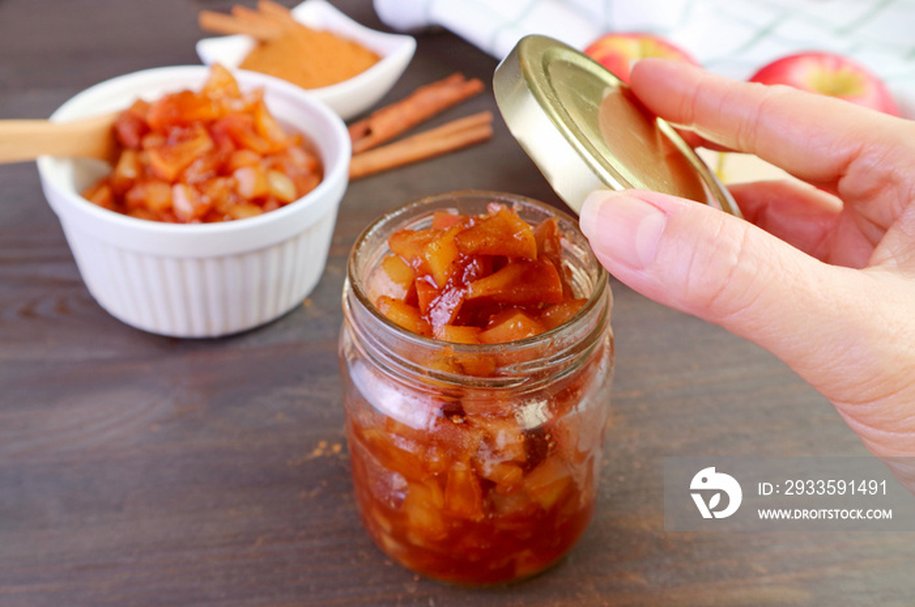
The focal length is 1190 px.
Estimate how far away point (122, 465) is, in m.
0.355
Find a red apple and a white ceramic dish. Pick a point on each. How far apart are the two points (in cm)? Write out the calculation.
Red apple: at (830, 79), depth ≈ 46.4 cm
White ceramic dish: at (200, 254), depth ≈ 36.8 cm
Gap across the image ≈ 23.7 cm
Depth gap = 46.4 − 36.8 = 9.6 cm
Total distance = √(gap across the image² + depth gap²) = √(23.7² + 9.6²) = 25.6 cm
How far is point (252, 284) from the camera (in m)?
0.384
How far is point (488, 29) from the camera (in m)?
0.520
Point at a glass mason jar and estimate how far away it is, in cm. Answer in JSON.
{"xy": [473, 419], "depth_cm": 30.0}
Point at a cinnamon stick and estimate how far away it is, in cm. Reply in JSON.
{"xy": [424, 145], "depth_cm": 47.8}
